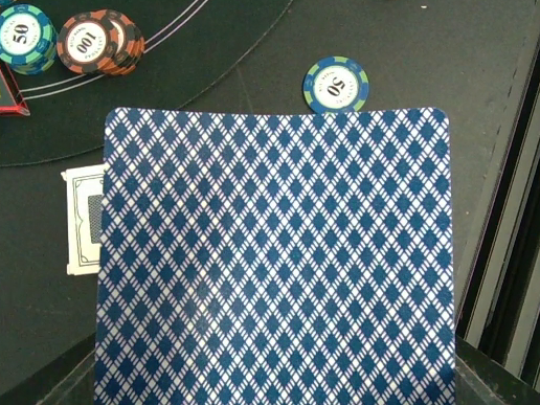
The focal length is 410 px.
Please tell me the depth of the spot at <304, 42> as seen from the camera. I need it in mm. Roughly 260 mm from the viewpoint.
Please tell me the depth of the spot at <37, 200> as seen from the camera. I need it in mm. Roughly 269 mm from the viewpoint.
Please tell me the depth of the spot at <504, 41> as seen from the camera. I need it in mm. Roughly 248 mm from the viewpoint.
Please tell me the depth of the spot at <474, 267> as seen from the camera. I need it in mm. Roughly 243 mm from the viewpoint.
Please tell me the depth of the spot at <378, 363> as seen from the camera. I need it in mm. Roughly 68 mm from the viewpoint.
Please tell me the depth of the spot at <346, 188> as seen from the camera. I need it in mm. Roughly 72 mm from the viewpoint.
